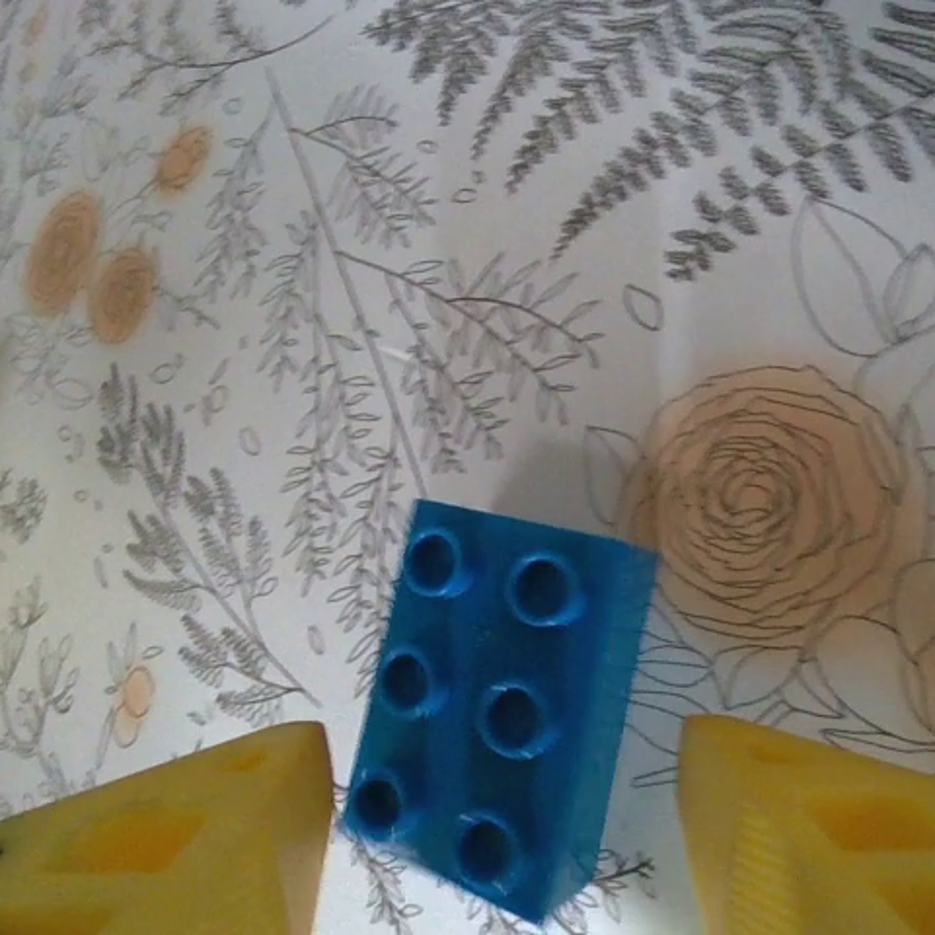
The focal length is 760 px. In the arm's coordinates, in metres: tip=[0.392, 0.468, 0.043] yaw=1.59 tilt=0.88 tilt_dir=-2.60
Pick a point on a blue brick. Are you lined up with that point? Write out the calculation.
Blue brick: at (501, 721)
Where the gripper would land if lowered straight down: (506, 756)
Offset right in the image: about 0.001 m
Offset up in the image: about 0.004 m
Image right, in the arm's axes = (cos(yaw), sin(yaw)) = (cos(1.59), sin(1.59)) = (-0.019, 1.000)
Image up, in the arm's axes = (-sin(yaw), cos(yaw)) = (-1.000, -0.019)
Move = offset right * image right + offset up * image up = 0.001 * (-0.019, 1.000) + 0.004 * (-1.000, -0.019) = (-0.004, 0.001) m
Target = tip + move = (0.392, 0.468) + (-0.004, 0.001) = (0.388, 0.469) m
Distance to move = sqrt((-0.004)^2 + 0.001^2) = 0.004 m
Lined up (within 0.02 m)? 0.004 < 0.02, so yes
